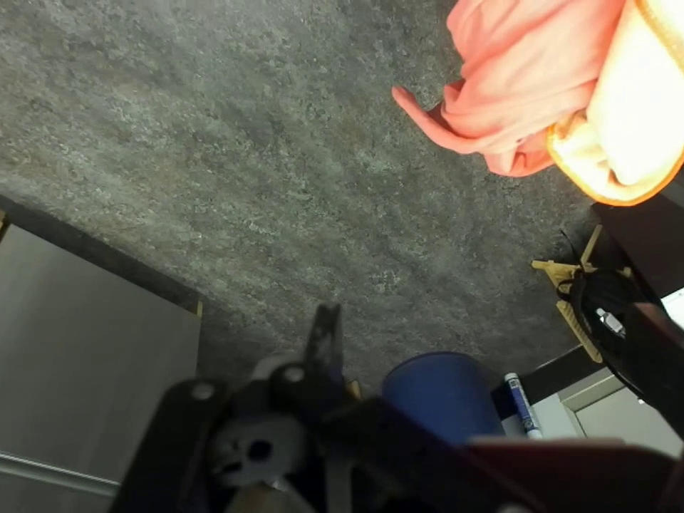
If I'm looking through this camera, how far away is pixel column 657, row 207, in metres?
Close to 1.63 m.
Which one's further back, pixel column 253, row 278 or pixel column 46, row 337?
Pixel column 253, row 278 is more distant.
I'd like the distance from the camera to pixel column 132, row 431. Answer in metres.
I'd say 1.42 m.
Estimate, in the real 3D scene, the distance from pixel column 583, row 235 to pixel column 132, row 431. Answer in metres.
Looks like 1.66 m.
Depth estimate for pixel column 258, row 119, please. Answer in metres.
The depth is 1.49 m.
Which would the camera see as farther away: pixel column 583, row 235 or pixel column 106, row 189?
Pixel column 583, row 235 is further away.
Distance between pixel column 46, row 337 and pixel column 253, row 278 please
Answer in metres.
Somewhere around 0.72 m.
